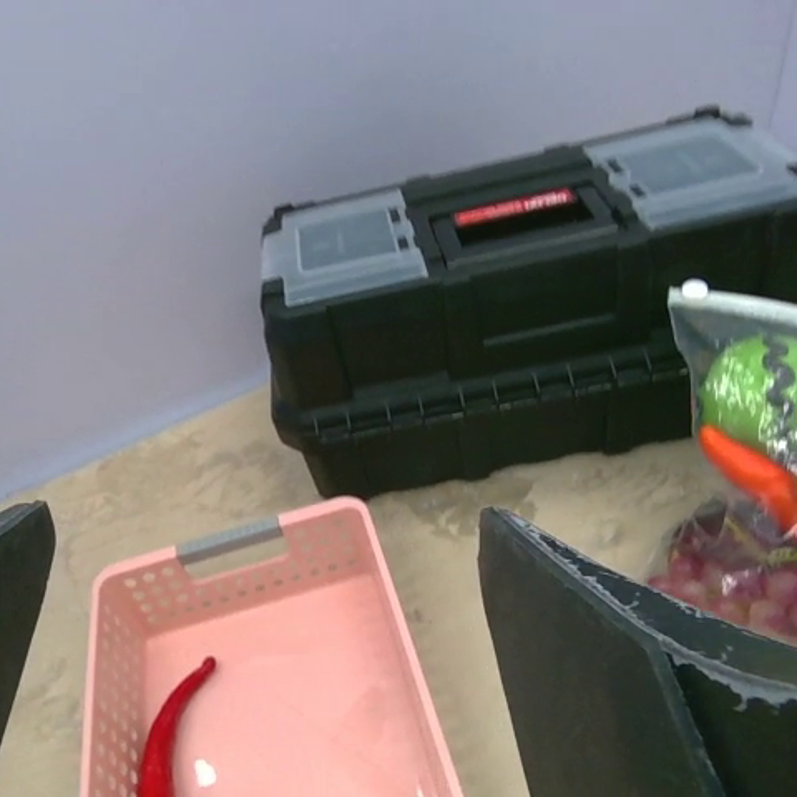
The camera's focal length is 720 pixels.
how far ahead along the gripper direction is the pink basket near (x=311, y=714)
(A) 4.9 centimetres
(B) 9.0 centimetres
B
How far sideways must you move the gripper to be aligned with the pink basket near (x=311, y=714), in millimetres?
right by 17 millimetres
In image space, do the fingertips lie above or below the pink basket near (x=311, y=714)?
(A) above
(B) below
A
